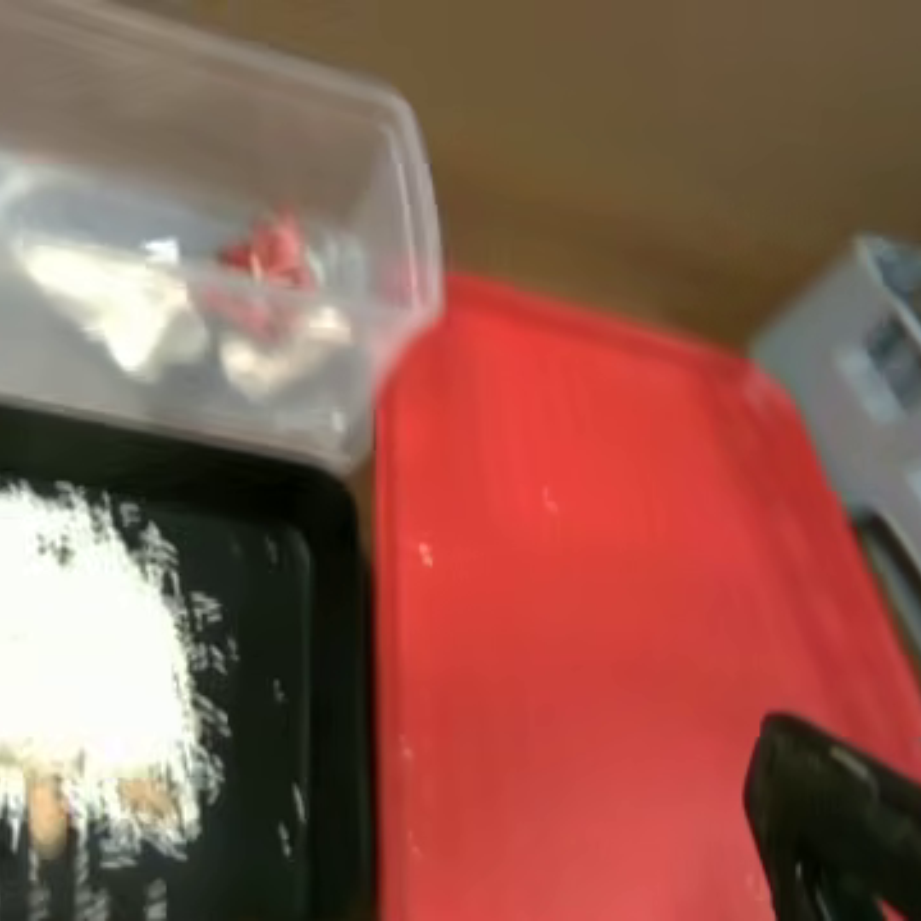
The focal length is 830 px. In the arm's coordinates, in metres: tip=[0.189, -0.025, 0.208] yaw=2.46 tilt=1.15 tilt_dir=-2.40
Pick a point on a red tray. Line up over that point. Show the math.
Red tray: pixel (633, 599)
Going straight down, the gripper lands: below the image
Offset right in the image: about 0.219 m
Offset up in the image: about 0.175 m
Image right, in the arm's axes = (cos(yaw), sin(yaw)) = (cos(2.46), sin(2.46)) = (-0.777, 0.630)
Image up, in the arm's axes = (-sin(yaw), cos(yaw)) = (-0.630, -0.777)
Move = offset right * image right + offset up * image up = 0.219 * (-0.777, 0.630) + 0.175 * (-0.630, -0.777) = (-0.280, 0.002) m
New position = tip + move = (0.189, -0.025) + (-0.280, 0.002) = (-0.091, -0.023) m
Length of the move = sqrt((-0.280)^2 + 0.002^2) = 0.280 m
Lined up before moving (within 0.02 m)? 0.280 >= 0.02, so no
